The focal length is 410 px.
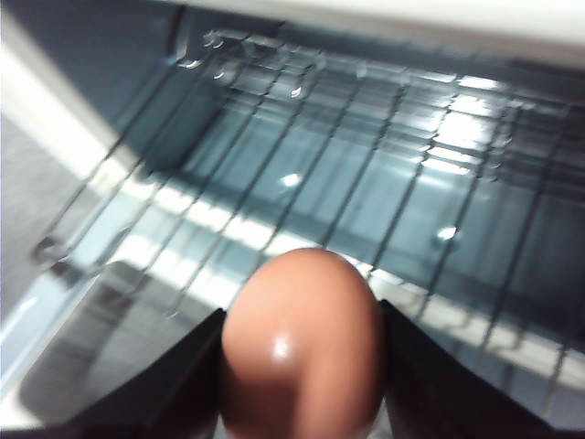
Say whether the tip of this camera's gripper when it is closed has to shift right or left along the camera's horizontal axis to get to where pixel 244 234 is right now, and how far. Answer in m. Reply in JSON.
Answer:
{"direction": "left", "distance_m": 0.031}

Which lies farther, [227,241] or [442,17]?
[227,241]

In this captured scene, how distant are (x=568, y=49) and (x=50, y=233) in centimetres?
33.5

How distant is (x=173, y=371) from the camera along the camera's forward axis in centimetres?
8.4

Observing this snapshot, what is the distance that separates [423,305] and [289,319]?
104 mm

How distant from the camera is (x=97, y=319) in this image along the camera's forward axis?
0.268 metres

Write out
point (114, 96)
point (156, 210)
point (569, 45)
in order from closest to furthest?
point (569, 45) → point (114, 96) → point (156, 210)

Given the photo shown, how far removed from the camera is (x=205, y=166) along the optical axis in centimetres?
27.6

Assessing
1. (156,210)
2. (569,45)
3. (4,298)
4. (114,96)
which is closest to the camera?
(569,45)

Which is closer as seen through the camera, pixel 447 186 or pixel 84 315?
pixel 447 186

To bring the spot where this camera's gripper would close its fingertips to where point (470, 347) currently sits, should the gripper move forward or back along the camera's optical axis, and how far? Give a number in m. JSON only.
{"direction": "forward", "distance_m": 0.057}

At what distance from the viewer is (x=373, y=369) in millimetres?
91

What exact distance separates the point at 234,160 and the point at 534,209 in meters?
0.180

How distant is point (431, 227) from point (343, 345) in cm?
15.1

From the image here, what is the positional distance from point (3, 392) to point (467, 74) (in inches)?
13.77

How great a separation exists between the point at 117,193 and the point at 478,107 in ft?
0.728

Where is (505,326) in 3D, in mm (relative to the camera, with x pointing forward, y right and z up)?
(173, 86, -46)

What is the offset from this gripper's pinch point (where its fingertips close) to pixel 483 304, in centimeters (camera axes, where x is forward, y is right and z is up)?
(7.7, 8.8, -1.2)

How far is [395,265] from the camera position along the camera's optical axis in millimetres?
218

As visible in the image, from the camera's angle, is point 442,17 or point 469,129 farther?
point 469,129

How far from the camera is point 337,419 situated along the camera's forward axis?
0.085 m

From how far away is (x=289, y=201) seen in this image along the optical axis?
0.250 metres

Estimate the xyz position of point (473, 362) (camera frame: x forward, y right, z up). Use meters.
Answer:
(0.181, 0.075, -0.063)

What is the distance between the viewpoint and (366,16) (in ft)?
0.369

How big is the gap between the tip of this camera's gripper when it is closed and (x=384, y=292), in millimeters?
73

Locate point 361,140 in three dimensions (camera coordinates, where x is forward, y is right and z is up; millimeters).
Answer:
(260, 39, 49)

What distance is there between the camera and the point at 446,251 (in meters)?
0.216
